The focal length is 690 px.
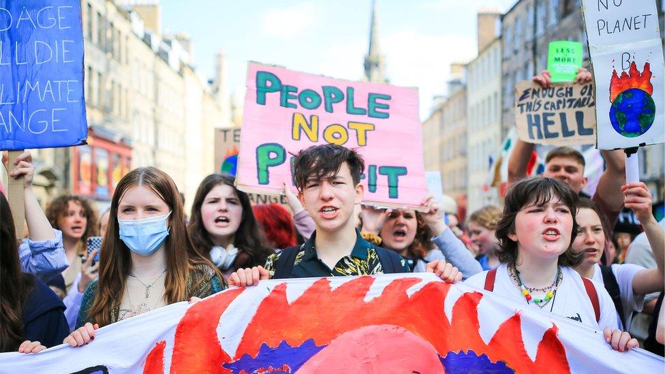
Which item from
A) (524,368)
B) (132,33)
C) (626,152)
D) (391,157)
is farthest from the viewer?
(132,33)

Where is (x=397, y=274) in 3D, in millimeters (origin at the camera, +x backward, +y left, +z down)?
(-3168, -298, 403)

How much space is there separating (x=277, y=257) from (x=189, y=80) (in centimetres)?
5088

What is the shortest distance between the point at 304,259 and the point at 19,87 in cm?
178

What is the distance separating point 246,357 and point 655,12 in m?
2.63

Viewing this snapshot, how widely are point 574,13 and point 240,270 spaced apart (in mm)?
33209

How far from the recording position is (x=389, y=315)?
3.11 meters

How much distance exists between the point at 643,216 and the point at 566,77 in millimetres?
1973

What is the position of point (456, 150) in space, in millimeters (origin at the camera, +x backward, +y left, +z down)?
(-58844, -10586, -3074)

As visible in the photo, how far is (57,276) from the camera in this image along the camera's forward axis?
4680mm

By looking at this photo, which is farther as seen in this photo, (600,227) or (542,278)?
(600,227)

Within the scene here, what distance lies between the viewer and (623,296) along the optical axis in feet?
12.1

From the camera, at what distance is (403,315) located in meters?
3.11

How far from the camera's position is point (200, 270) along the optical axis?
11.6 ft

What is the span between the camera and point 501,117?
44.5 metres

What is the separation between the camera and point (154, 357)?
10.2 ft

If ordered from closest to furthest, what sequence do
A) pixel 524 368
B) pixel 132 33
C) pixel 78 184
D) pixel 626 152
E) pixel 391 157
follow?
pixel 524 368, pixel 626 152, pixel 391 157, pixel 78 184, pixel 132 33

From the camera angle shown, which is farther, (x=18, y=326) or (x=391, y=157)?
(x=391, y=157)

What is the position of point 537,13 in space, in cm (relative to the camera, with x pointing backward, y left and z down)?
(-3869, -1146, -972)

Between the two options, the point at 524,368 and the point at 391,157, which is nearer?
the point at 524,368

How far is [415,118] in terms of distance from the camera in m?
4.70

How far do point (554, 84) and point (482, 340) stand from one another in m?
2.57

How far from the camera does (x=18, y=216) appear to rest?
337cm
